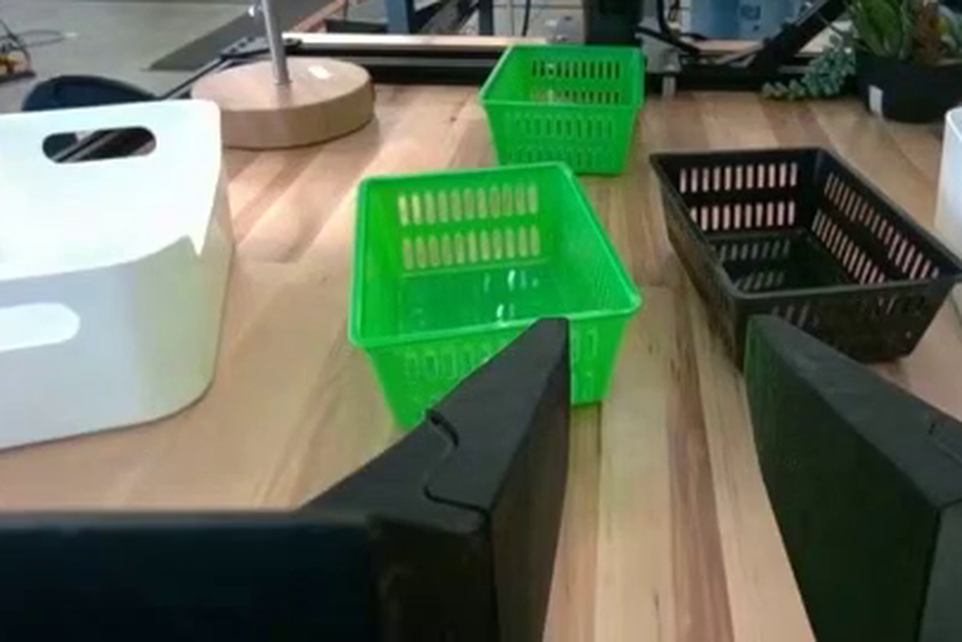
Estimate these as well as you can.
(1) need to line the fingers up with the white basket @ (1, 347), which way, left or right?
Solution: Left.
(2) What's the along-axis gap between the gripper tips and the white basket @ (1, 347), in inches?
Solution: Approx. 6.4 in.
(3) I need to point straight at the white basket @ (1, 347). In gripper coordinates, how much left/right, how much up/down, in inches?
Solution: 9.5 in to the left / 3.6 in down.
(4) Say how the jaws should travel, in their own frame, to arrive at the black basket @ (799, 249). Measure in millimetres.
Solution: 112 mm to the right / 121 mm down / 340 mm forward.
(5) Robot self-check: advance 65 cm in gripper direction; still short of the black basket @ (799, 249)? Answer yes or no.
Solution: No.
